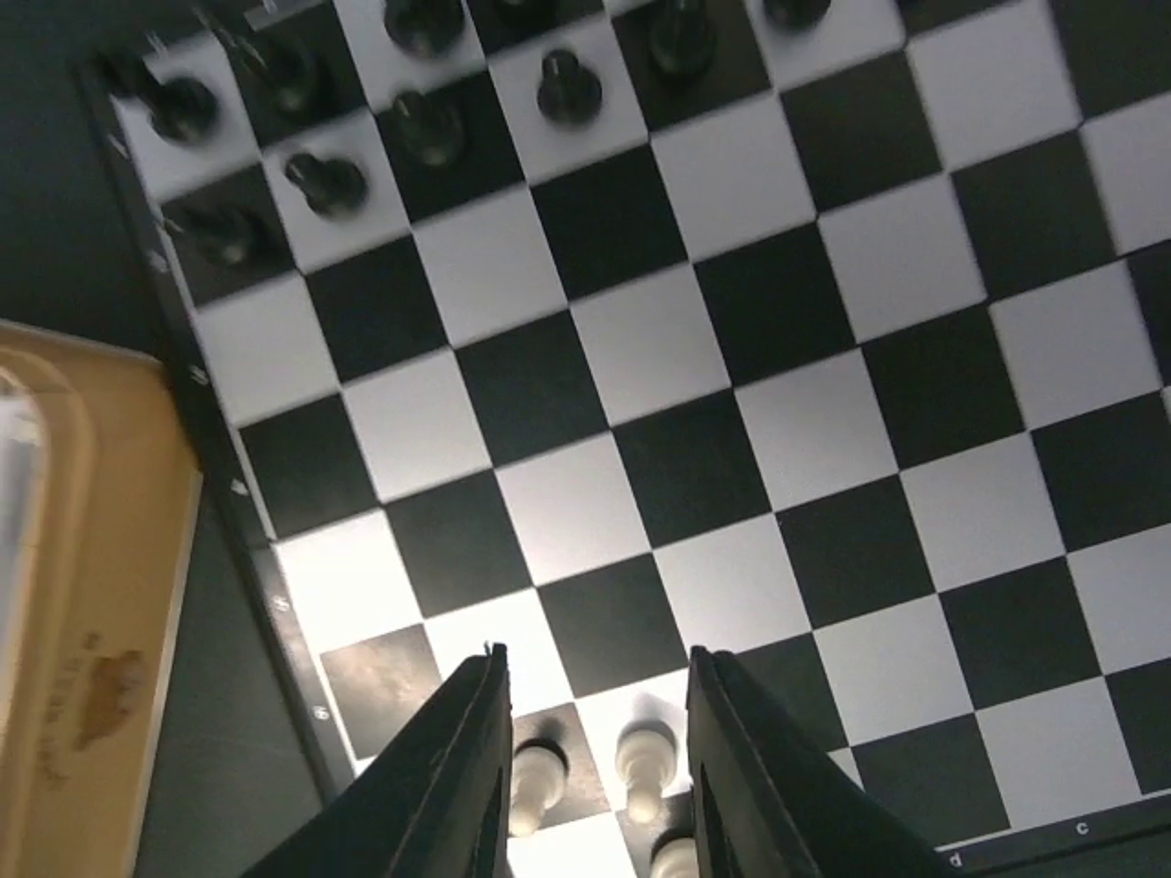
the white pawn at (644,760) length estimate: 0.023 meters.
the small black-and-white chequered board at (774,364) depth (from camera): 0.174 meters.
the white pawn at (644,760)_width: 0.014 meters.
